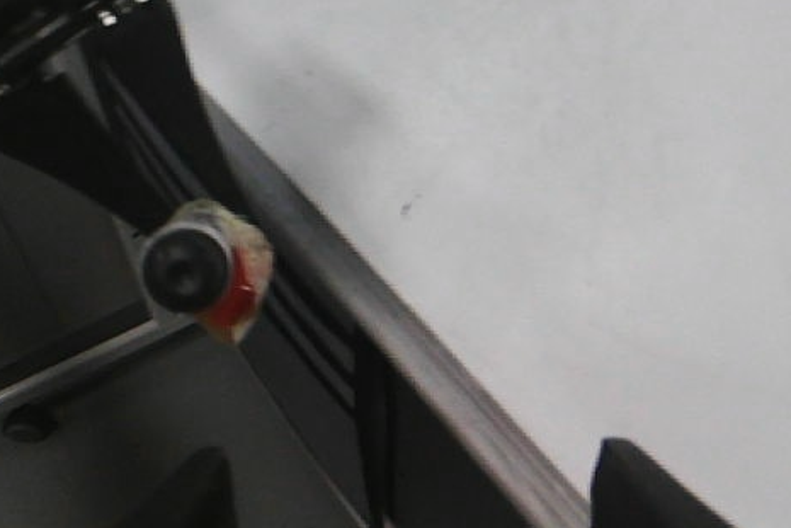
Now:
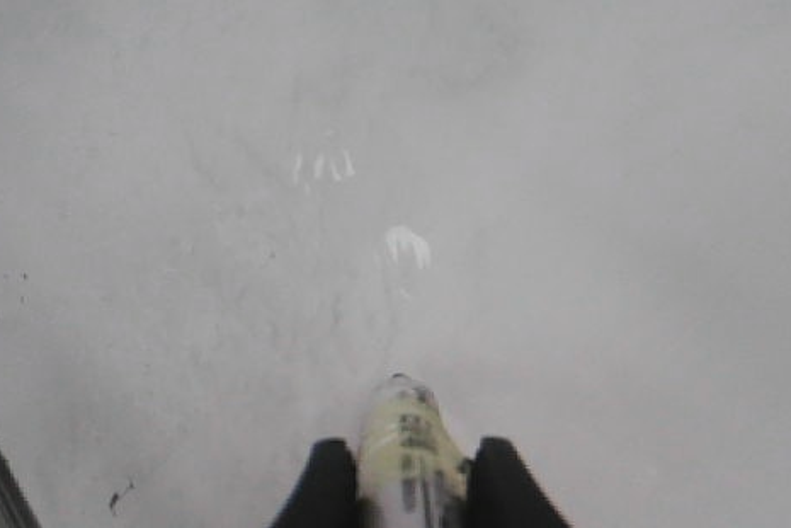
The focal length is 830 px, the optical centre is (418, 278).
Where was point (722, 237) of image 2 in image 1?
out of view
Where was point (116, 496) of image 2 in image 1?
[405, 205]
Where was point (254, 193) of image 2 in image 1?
out of view
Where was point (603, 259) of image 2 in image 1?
out of view
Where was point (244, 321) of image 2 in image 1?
[491, 53]
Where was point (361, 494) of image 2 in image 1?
on the gripper
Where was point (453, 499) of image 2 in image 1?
on the gripper
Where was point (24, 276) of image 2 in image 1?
[310, 71]
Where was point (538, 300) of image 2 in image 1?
out of view
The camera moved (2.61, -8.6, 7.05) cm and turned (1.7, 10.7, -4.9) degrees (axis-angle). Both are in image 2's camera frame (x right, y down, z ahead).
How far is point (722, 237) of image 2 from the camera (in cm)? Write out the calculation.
Same point in image 1: out of view, so can't triangulate
Estimated depth ~ 18.7 cm
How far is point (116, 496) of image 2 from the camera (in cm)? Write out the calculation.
Same point in image 1: (405, 205)
Lens distortion: small
Without the rotation = (405, 205) rotated by (-1.7, -10.7, 4.9) degrees = (253, 221)
Shift in y = 221 - 496 = -275 px
Pixels from centre = 221 - 278 = -57 px
Depth = (focal length * move down - pixels from centre * move ahead) / shift = (830 * (-8.6) - (-57) * 7.05) / (-275) = (-7138 - (-401.85)) / (-275) = -6736.15 / (-275) = 24.5 cm
